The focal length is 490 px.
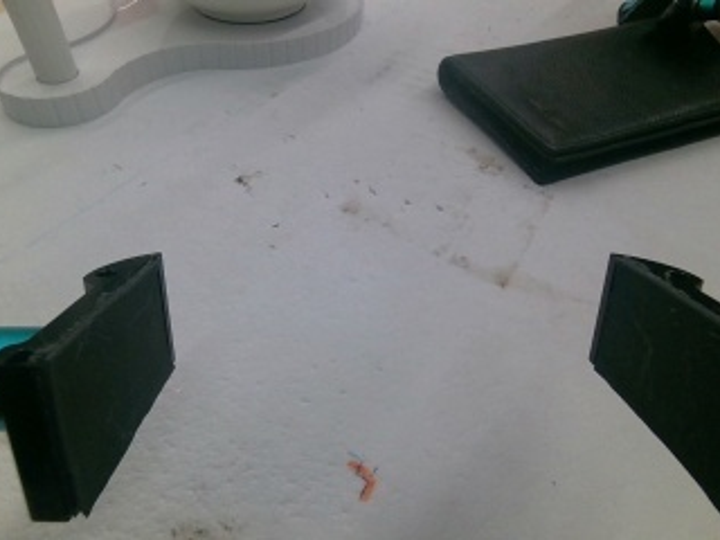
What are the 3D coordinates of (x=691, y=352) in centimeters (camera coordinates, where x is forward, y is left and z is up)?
(7.9, -5.2, -1.3)

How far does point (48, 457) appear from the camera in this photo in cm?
6.2

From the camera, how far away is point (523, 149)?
23.4 cm

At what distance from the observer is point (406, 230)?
0.204m

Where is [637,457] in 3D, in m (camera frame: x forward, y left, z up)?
(0.147, -0.082, -0.055)

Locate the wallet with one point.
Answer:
[615, 95]

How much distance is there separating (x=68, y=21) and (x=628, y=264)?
0.332m

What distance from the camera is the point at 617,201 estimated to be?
0.746 feet

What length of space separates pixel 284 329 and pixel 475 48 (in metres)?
0.252

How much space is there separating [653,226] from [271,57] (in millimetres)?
219

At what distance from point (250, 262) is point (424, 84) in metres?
0.166

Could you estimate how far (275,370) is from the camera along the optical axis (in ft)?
0.510

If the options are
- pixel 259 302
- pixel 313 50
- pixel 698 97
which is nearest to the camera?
pixel 259 302

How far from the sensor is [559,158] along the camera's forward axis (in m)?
0.220

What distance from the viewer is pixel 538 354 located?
16.8 centimetres

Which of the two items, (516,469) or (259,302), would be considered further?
(259,302)

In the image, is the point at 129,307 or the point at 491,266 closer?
the point at 129,307

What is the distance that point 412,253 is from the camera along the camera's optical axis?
19.5 centimetres
